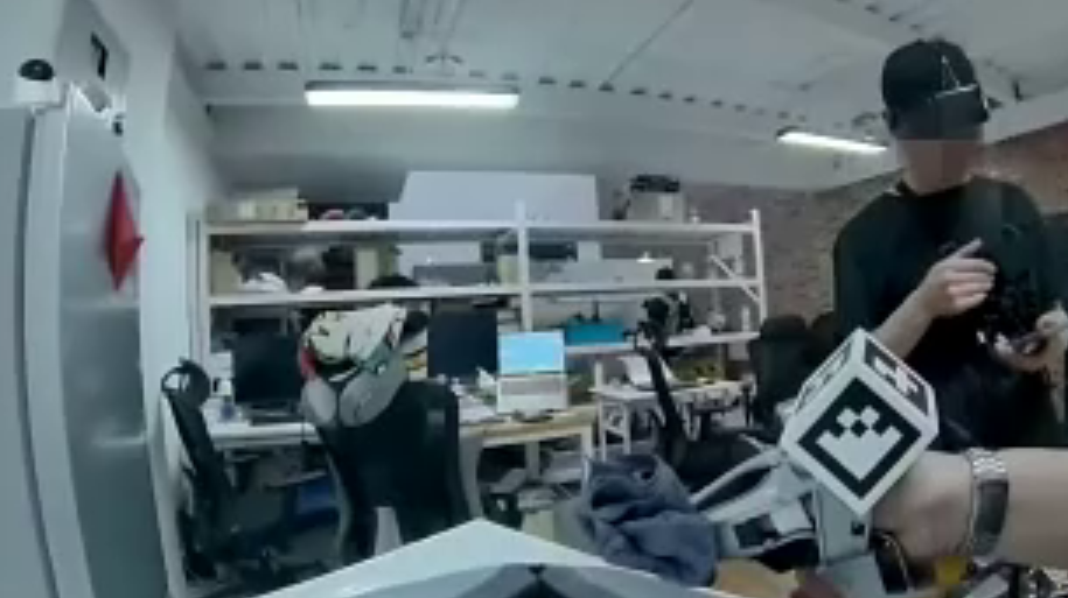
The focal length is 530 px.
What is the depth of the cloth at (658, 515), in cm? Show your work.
Actual span ≈ 9.2 cm
Edge pixels: (584, 492), (714, 532)
Span in pixels = √((714 − 584)² + (532 − 492)²) = 136 px
Distance from the camera = focal length × actual span / span in pixels = 530 × 9.2 / 136 = 35.9 cm
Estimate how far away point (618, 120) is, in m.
3.807
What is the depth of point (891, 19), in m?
2.588
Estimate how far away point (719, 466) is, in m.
2.426
